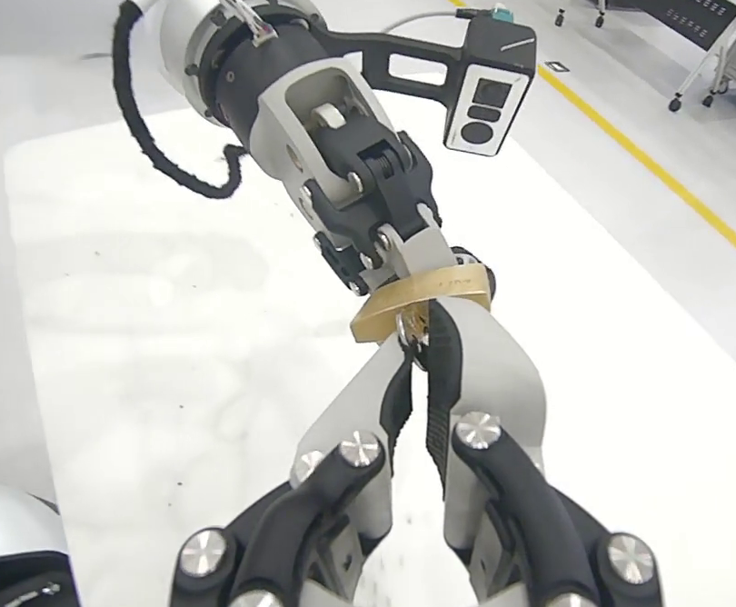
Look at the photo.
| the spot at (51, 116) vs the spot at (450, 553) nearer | the spot at (450, 553) |
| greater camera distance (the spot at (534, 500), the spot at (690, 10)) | the spot at (690, 10) |
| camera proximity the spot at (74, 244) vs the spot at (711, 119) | the spot at (74, 244) |
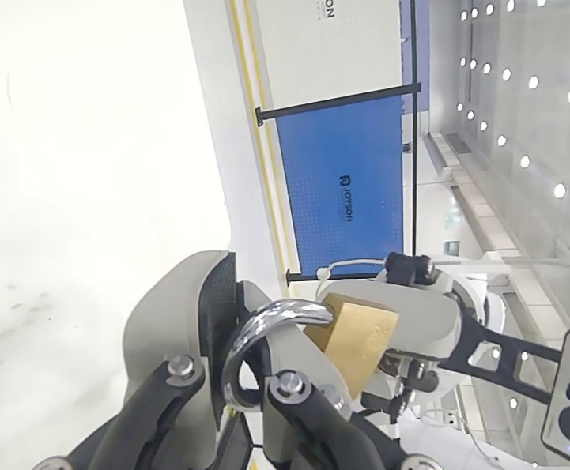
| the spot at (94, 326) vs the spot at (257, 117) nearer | the spot at (94, 326) |
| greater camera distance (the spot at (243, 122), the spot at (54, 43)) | the spot at (243, 122) |
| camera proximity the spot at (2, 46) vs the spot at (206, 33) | the spot at (2, 46) |
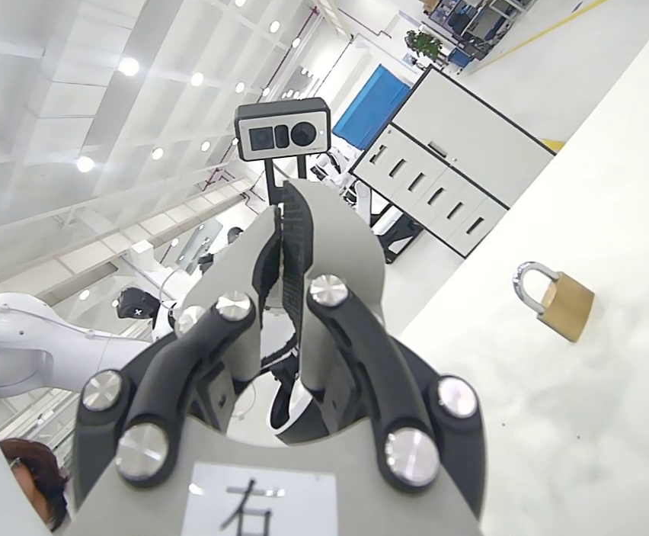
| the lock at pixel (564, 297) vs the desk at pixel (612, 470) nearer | the desk |
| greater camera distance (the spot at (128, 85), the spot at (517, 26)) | the spot at (517, 26) |
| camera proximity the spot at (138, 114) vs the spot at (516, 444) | the spot at (516, 444) |
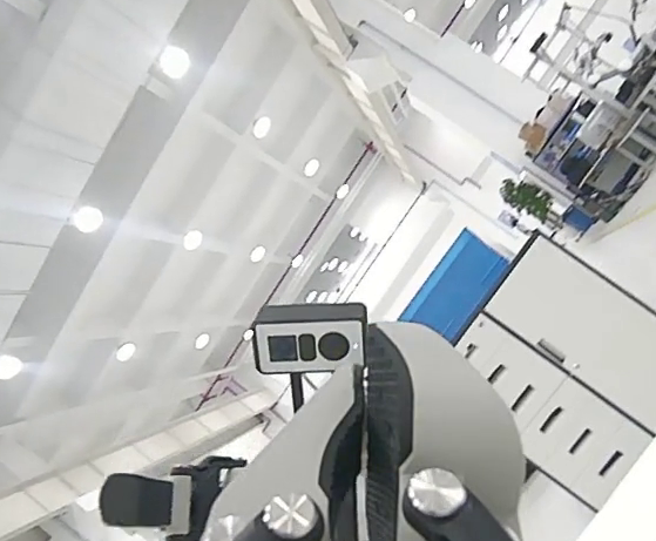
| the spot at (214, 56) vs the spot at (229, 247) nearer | the spot at (214, 56) |
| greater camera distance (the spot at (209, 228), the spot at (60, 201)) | the spot at (209, 228) |
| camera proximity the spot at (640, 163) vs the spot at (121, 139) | the spot at (121, 139) |
